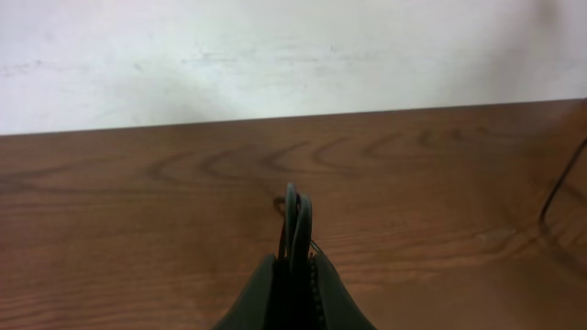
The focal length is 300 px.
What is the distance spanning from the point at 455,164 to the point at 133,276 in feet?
2.007

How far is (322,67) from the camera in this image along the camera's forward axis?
525mm

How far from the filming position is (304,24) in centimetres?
45.0

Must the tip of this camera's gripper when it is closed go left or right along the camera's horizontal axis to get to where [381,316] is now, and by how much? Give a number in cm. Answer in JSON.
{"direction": "right", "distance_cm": 12.5}

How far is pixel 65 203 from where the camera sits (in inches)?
17.94

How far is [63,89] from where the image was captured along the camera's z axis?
0.455 metres

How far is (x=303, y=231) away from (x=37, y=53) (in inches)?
19.72

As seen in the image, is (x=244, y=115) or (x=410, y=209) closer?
(x=410, y=209)

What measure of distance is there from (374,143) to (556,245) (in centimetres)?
37.7

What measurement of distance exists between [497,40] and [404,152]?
10.68 inches

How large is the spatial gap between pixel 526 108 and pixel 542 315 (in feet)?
1.682

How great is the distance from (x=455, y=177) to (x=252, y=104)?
1.398ft

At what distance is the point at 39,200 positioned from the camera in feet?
1.485

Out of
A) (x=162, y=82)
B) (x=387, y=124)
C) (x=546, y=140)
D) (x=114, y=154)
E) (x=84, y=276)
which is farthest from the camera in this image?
(x=546, y=140)

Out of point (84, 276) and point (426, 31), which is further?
point (426, 31)

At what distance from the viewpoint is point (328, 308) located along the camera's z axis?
0.202ft

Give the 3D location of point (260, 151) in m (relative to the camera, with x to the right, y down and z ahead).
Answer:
(-0.066, -0.025, 0.559)

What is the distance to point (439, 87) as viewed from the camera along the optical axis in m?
0.641

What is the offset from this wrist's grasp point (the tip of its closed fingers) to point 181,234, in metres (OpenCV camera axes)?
(-0.175, 0.072, 0.361)

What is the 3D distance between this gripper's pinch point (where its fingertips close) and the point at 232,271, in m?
0.375

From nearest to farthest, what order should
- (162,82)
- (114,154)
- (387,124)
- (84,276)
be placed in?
(84,276) → (162,82) → (114,154) → (387,124)

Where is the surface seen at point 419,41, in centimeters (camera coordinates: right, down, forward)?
(21.9, -21.9, 52.5)

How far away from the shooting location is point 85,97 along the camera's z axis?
1.558 ft

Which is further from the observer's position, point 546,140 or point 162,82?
point 546,140

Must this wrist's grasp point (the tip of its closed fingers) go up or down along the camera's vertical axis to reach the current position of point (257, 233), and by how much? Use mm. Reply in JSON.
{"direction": "down", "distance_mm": 75}

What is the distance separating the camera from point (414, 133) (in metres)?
0.642

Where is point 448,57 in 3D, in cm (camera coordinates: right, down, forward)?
(29.5, -20.8, 57.1)
